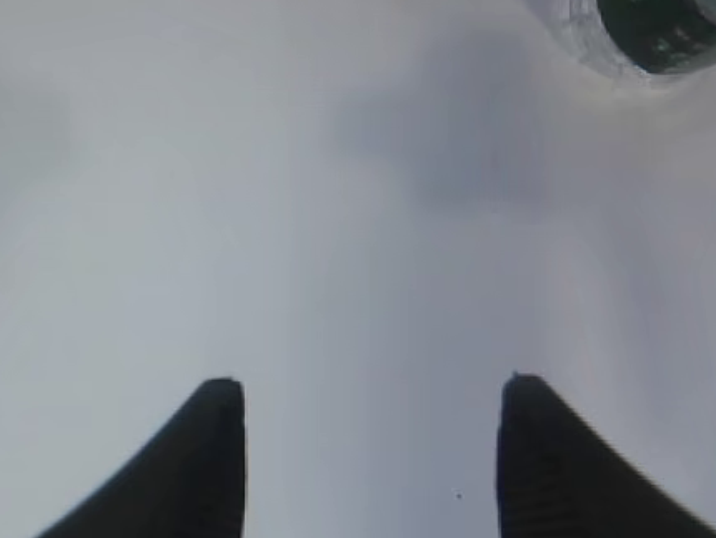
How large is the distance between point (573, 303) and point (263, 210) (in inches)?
4.76

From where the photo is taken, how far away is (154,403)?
0.948 ft

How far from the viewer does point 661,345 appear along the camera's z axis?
315mm

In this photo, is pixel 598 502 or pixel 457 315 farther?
pixel 457 315

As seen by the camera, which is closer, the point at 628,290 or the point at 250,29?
the point at 250,29

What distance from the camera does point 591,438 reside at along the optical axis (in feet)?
0.320

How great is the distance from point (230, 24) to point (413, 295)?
118 mm

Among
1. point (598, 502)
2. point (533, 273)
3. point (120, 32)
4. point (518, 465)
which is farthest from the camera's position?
point (533, 273)

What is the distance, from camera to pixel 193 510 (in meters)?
0.092

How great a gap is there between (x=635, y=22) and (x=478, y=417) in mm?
148

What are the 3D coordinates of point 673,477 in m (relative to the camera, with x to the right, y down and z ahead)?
(0.119, 0.078, 0.318)

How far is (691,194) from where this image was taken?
0.315m

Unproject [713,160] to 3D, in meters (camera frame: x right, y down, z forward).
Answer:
(0.137, -0.042, 0.316)

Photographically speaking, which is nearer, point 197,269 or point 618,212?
point 197,269

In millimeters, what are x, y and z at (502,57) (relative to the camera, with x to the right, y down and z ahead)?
(54, -79, 302)

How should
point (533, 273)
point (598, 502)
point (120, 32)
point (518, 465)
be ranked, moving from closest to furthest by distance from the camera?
point (598, 502) → point (518, 465) → point (120, 32) → point (533, 273)

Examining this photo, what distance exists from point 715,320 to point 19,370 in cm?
25.5

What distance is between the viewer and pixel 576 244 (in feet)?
1.014

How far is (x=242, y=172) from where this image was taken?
0.953ft

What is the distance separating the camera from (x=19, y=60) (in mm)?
279

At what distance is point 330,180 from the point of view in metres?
0.295

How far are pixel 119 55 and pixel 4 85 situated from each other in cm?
3.9

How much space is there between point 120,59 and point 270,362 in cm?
11.9
